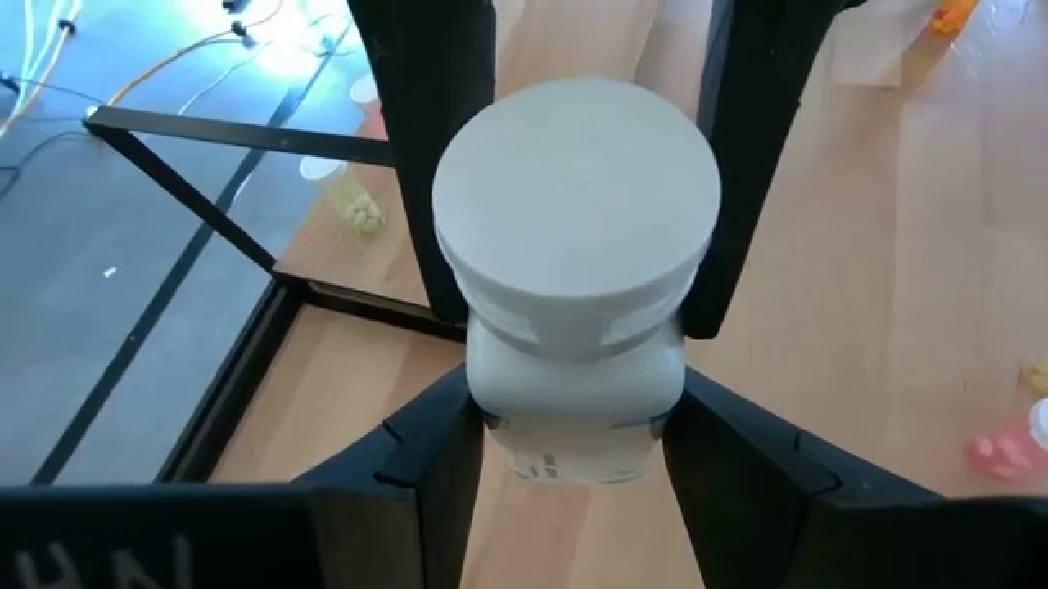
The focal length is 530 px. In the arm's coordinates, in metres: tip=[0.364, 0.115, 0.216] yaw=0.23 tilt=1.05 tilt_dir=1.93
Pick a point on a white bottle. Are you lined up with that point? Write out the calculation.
White bottle: pixel (577, 185)
Going straight down, the gripper lands at: (576, 390)
Offset right in the image ~ 0.009 m
Offset up in the image ~ -0.003 m
Image right, in the arm's axes = (cos(yaw), sin(yaw)) = (cos(0.23), sin(0.23)) = (0.974, 0.228)
Image up, in the arm's axes = (-sin(yaw), cos(yaw)) = (-0.228, 0.974)
Move = offset right * image right + offset up * image up = 0.009 * (0.974, 0.228) + (-0.003) * (-0.228, 0.974) = (0.009, -0.001) m
New position = tip + move = (0.364, 0.115) + (0.009, -0.001) = (0.373, 0.114) m
Length of the move = sqrt(0.009**2 + (-0.001)**2) = 0.009 m
Lined up (within 0.02 m)? 0.009 < 0.02, so yes
